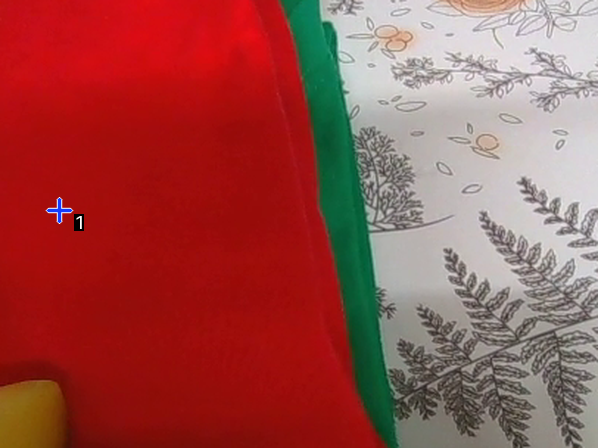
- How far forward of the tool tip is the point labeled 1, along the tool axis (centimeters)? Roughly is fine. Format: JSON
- {"value_cm": 3}
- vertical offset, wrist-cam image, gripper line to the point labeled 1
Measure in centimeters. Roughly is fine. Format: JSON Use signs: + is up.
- {"up_cm": 2}
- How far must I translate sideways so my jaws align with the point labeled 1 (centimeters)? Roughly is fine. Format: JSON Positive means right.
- {"right_cm": -6}
